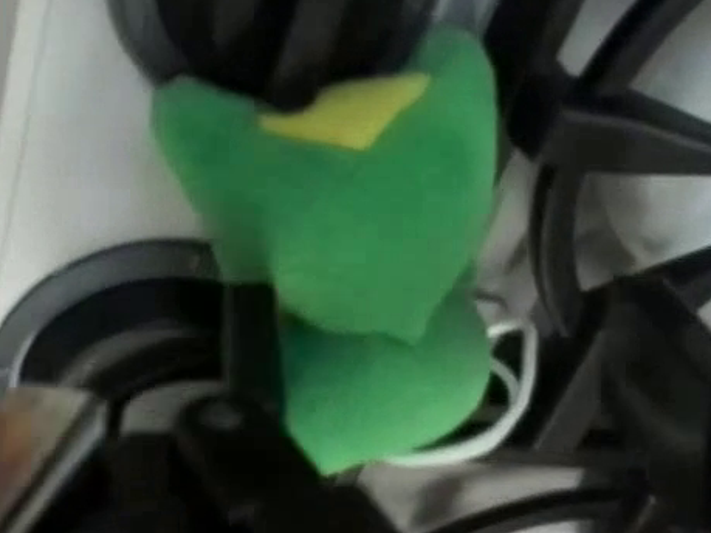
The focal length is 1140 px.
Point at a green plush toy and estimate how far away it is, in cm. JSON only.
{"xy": [357, 240], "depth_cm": 14.7}
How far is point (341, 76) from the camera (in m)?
0.157
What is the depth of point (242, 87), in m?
0.157
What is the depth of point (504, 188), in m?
0.187
